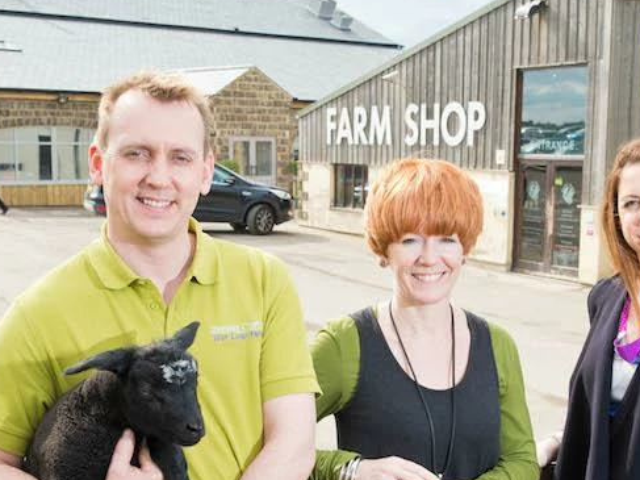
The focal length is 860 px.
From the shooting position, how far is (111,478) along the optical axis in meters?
1.56

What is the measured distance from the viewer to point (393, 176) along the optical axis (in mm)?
2258

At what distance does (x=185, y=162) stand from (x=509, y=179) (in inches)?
612

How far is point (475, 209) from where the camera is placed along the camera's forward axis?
7.31ft

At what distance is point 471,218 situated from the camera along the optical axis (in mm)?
2222

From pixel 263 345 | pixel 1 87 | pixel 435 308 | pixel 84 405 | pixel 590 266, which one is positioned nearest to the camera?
pixel 84 405

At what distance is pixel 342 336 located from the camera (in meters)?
2.22

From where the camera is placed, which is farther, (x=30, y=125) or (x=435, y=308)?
(x=30, y=125)

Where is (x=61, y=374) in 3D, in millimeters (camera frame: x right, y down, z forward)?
(-523, 271, 1752)

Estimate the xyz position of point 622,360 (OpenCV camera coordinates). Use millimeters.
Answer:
(856, 342, 2398)

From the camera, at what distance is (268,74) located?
1229 inches

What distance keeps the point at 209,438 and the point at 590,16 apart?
1450 centimetres

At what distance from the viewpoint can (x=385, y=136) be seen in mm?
20302

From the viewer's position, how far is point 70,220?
2217 cm

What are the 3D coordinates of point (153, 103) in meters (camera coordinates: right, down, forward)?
(-0.35, -0.29, 1.79)

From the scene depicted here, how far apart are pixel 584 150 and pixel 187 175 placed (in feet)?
47.0

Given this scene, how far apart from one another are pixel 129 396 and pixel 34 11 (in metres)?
36.0

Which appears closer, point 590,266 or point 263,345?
point 263,345

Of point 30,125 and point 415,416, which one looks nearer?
point 415,416

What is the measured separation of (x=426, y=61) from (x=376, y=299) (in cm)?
818

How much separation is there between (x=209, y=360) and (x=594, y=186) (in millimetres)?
14016

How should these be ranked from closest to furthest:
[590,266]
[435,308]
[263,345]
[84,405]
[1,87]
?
1. [84,405]
2. [263,345]
3. [435,308]
4. [590,266]
5. [1,87]

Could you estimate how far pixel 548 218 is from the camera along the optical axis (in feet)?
52.8
